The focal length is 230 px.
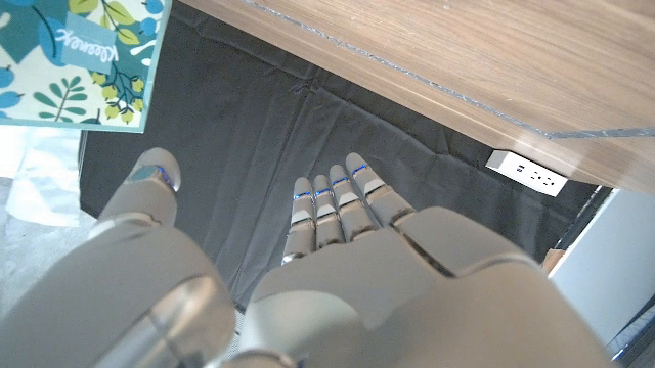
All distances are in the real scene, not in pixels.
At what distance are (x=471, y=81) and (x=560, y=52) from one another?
11.9cm

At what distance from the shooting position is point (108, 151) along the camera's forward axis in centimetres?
85.8

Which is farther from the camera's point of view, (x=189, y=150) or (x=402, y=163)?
(x=189, y=150)

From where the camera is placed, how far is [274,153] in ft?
2.376

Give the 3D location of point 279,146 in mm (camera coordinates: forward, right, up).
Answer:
(717, -133, 123)

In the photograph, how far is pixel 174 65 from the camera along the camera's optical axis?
0.748m

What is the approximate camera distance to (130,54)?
0.663 feet

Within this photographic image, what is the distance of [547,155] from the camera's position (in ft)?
1.452

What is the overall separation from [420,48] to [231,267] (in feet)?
2.688

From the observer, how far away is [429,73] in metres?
0.334

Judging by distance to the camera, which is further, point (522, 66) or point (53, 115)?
point (522, 66)

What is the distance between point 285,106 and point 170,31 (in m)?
0.443

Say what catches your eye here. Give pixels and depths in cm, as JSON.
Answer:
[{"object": "box", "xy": [78, 56], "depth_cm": 17.0}]

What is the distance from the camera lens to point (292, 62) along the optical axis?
67.1cm

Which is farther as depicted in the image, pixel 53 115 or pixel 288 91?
pixel 288 91

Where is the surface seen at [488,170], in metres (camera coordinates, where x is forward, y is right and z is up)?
(0.606, 0.440, 0.047)

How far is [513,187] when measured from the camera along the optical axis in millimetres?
601

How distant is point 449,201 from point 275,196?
518 millimetres
